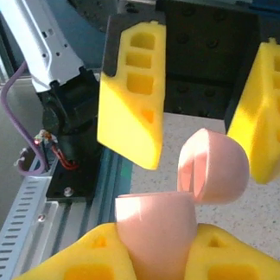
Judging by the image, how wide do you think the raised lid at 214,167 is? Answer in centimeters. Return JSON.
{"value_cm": 2.2}
